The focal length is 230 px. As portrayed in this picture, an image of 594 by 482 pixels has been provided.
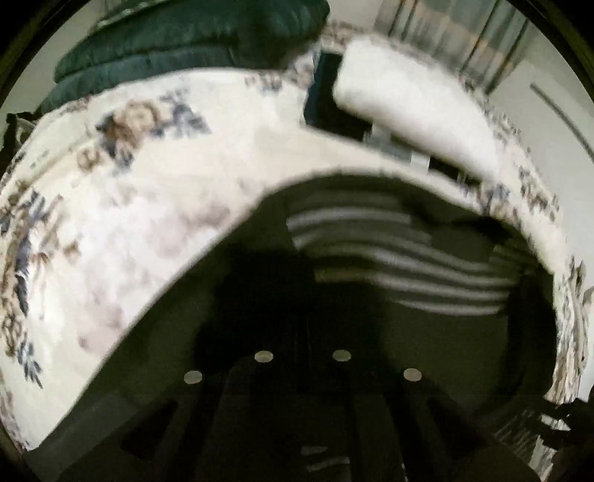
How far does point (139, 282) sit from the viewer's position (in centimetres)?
14.4

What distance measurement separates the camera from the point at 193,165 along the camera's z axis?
193 mm

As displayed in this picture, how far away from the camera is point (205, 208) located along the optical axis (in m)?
0.178

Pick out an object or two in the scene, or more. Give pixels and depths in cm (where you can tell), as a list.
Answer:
- white folded cloth [408,107]: 19.3 cm
- dark green quilted blanket [185,41]
- white floral bedspread [148,193]: 17.4 cm

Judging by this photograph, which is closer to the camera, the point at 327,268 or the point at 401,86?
the point at 327,268

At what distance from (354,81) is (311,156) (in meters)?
0.104

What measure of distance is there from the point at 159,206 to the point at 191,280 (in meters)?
0.087

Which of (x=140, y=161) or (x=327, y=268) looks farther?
(x=140, y=161)

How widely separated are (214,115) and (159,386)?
0.925 ft

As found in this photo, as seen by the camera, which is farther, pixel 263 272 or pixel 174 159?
pixel 174 159

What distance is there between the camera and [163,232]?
16.3 cm

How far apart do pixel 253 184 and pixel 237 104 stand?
14.7cm

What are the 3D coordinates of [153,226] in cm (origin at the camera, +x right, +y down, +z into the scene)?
(-12.2, -2.3, 16.3)

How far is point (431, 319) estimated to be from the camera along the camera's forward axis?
156 millimetres

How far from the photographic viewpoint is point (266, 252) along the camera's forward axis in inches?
5.87

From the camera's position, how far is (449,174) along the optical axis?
0.832 ft

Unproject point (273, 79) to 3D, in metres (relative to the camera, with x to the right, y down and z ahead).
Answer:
(-0.038, -0.272, 0.278)

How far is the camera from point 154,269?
15.1 cm
